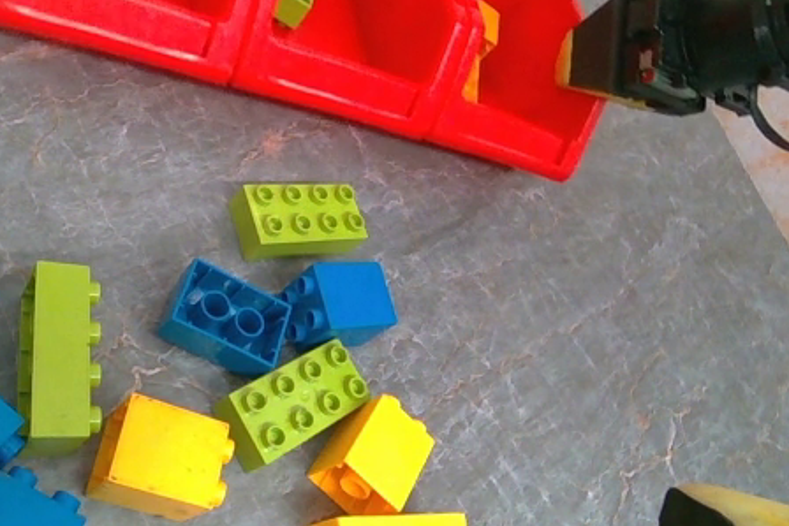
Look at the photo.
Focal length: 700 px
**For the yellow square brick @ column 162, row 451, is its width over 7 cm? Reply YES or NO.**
NO

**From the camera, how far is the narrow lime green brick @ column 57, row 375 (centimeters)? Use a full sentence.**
Along the camera's viewing axis, the narrow lime green brick @ column 57, row 375 is 23.3 cm out.

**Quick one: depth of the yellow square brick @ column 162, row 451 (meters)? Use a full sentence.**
From the viewpoint of this photo, the yellow square brick @ column 162, row 451 is 0.240 m away.

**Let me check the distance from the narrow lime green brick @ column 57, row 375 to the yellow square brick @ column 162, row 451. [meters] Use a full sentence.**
The vector from the narrow lime green brick @ column 57, row 375 to the yellow square brick @ column 162, row 451 has a length of 0.044 m.

